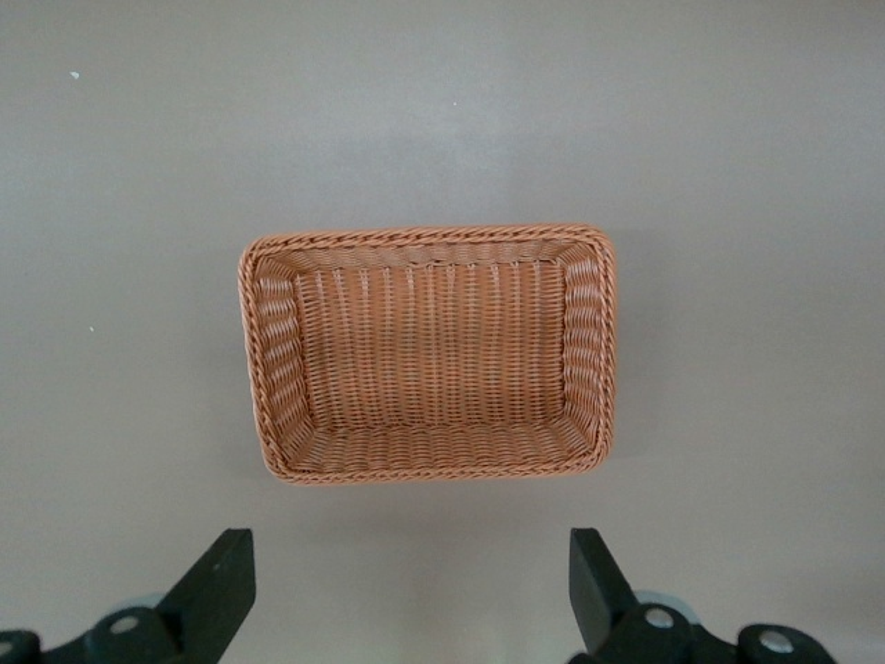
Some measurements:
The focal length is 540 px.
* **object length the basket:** 34.0 cm.
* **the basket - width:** 23.8 cm.
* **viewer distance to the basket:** 50.9 cm.
